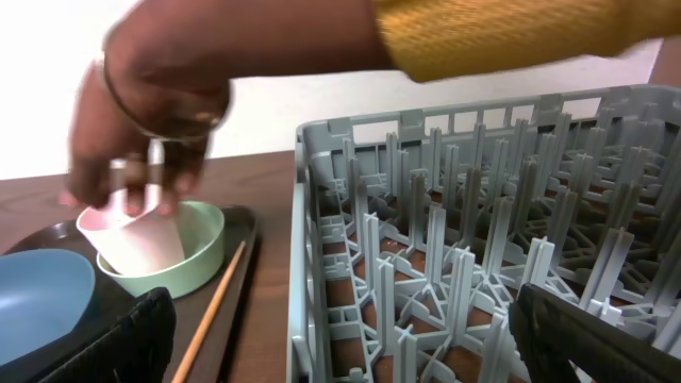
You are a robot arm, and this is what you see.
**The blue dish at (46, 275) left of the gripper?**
yes

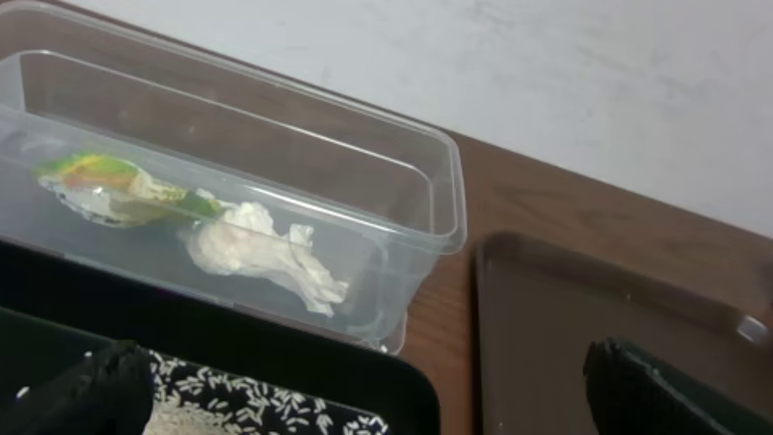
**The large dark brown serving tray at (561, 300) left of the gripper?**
no

